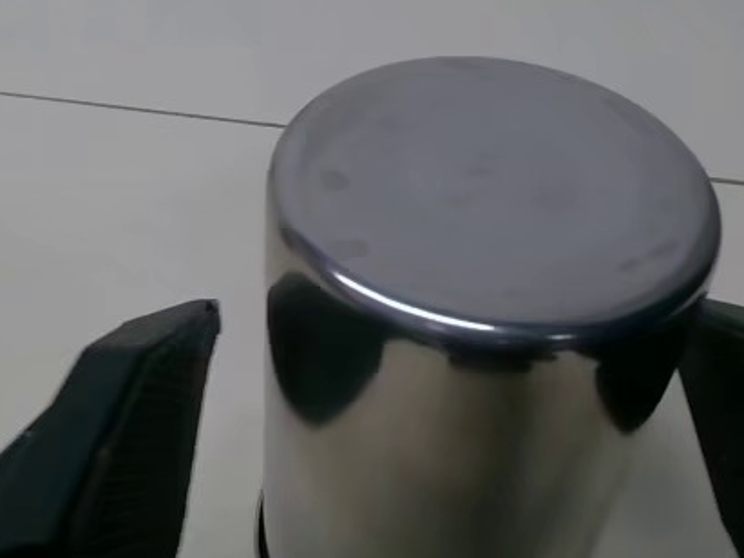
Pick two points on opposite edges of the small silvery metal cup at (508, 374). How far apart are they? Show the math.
True size ≈ 4.5 cm
Opposite edges: (271, 369), (669, 379)
Size in pixels = √((669 − 271)² + (379 − 369)²) = 398 px
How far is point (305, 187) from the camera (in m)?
0.076
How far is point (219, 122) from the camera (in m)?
0.199
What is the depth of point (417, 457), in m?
0.073
